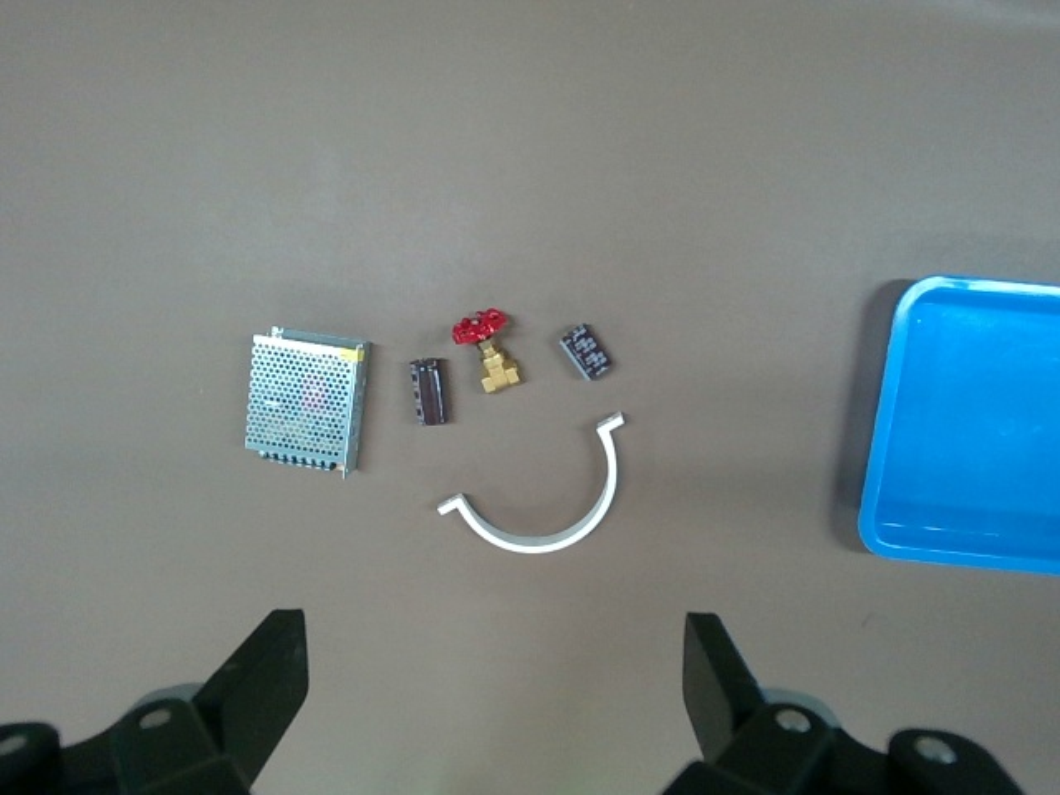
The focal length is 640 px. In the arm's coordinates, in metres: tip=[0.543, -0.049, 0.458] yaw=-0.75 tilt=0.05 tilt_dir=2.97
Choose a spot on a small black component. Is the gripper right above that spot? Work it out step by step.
Small black component: at (580, 343)
Where the gripper would land: (544, 413)
Gap right in the picture: about 0.035 m
Gap up in the picture: about 0.067 m
Picture right, in the arm's axes = (cos(yaw), sin(yaw)) = (cos(-0.75), sin(-0.75)) = (0.732, -0.682)
Picture up, in the arm's axes = (-sin(yaw), cos(yaw)) = (0.682, 0.732)
Move = gap right * picture right + gap up * picture up = 0.035 * (0.732, -0.682) + 0.067 * (0.682, 0.732) = (0.071, 0.025) m
Target = tip + move = (0.543, -0.049) + (0.071, 0.025) = (0.614, -0.024) m
Length of the move = sqrt(0.071^2 + 0.025^2) = 0.075 m
Lined up (within 0.02 m)? 0.075 >= 0.02, so no
